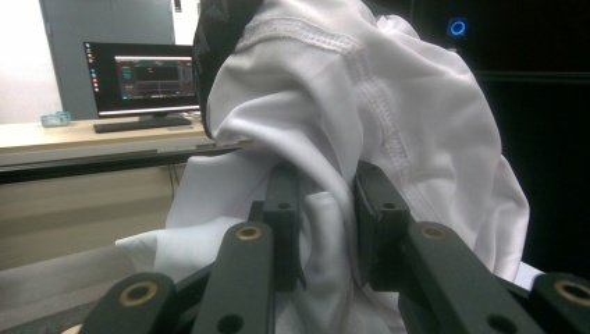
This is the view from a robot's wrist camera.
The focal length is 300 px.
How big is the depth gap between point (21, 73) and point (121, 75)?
approx. 5.7 ft

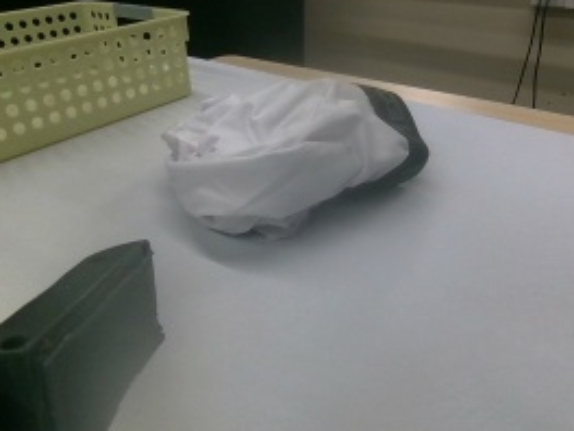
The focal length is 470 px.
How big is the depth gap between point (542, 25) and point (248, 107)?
approx. 3.2 ft

